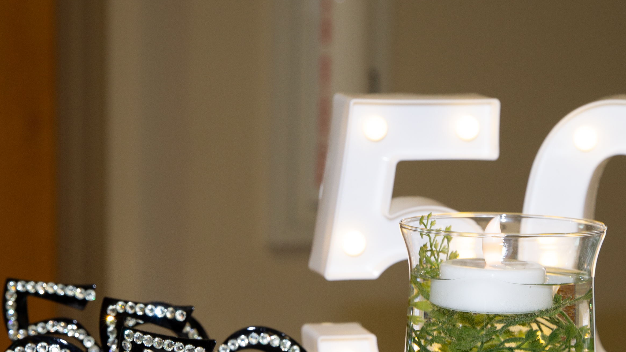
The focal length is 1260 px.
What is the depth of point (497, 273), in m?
0.910
